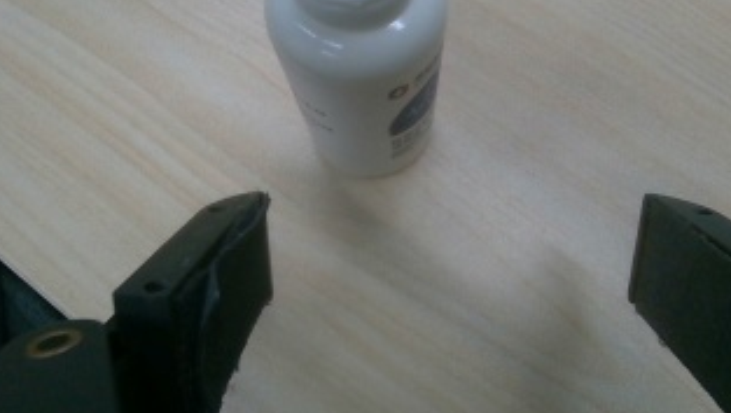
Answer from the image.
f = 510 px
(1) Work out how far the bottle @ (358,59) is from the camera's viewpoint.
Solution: The depth at the bottle @ (358,59) is 7.5 cm.
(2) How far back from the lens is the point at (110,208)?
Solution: The distance between the lens and the point at (110,208) is 12.9 cm.
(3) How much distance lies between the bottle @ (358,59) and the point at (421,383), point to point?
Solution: Taking depth into account, the bottle @ (358,59) and the point at (421,383) are 7.4 cm apart.
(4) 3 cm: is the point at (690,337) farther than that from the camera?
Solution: Yes
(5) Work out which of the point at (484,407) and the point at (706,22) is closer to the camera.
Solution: Of the point at (484,407) and the point at (706,22), nearest the camera position is the point at (484,407).
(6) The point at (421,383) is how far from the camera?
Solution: The point at (421,383) appears at a camera distance of 11.4 cm.
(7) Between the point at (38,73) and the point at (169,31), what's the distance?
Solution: A string stretched from the point at (38,73) to the point at (169,31) would measure 3.6 cm.
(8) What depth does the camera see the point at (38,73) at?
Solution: The point at (38,73) appears at a camera distance of 14.0 cm.
